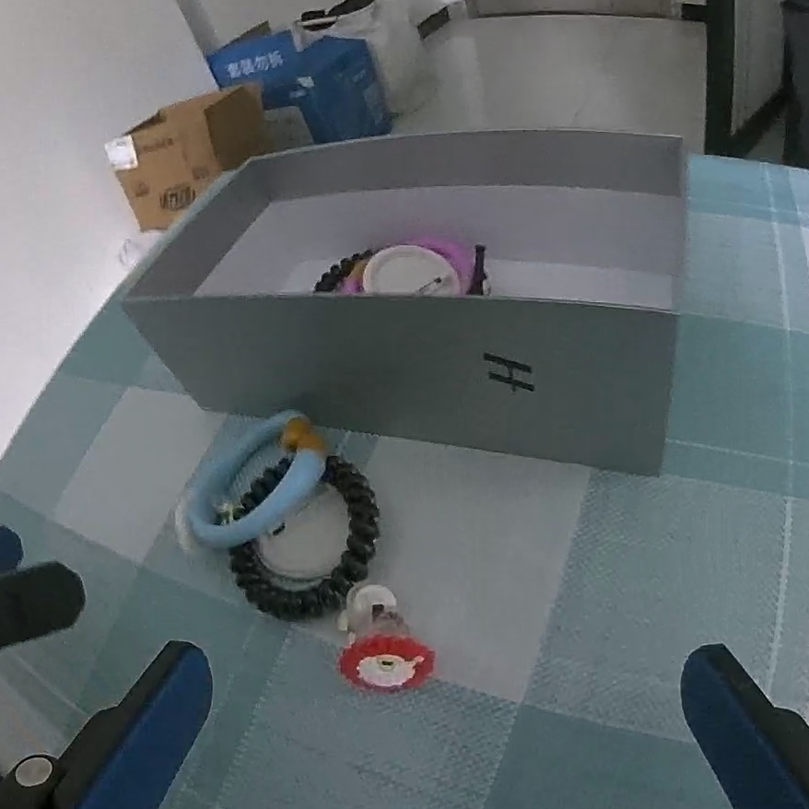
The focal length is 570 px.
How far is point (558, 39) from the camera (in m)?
1.469
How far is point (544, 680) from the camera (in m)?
0.136
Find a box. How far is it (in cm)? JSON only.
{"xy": [559, 367], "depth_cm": 13.2}
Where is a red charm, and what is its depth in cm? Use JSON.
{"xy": [375, 662], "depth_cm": 13.2}
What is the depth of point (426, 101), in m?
1.296
